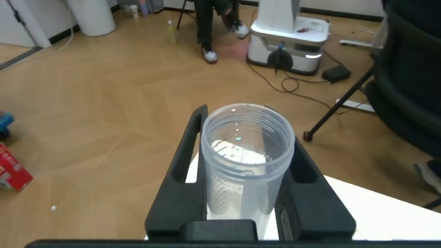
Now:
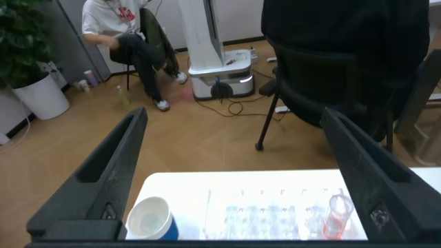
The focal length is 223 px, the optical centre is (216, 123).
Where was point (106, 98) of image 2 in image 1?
[153, 31]
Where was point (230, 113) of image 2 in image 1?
[282, 88]
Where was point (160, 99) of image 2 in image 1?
[209, 49]
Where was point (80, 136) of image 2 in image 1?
[118, 63]
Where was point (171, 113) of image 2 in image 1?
[216, 67]
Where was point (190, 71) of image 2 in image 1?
[253, 27]
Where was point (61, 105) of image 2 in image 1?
[107, 25]
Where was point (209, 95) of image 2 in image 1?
[265, 61]
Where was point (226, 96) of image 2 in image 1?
[283, 68]
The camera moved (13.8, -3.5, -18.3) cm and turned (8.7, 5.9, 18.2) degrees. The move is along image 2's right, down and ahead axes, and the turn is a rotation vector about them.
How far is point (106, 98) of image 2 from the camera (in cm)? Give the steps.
Same point in image 1: (153, 31)
Lens distortion: small
Without the rotation = (153, 31) rotated by (-8.7, -5.9, -18.2) degrees = (110, 93)
Shift in y = 93 − 98 = -5 px, too small to triangulate
Depth ≈ 253.3 cm
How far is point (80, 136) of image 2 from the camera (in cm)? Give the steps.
Same point in image 1: (118, 63)
Lens distortion: small
Without the rotation = (118, 63) rotated by (-8.7, -5.9, -18.2) degrees = (82, 133)
Shift in y = 133 − 136 = -3 px, too small to triangulate
Depth ≈ 203.4 cm
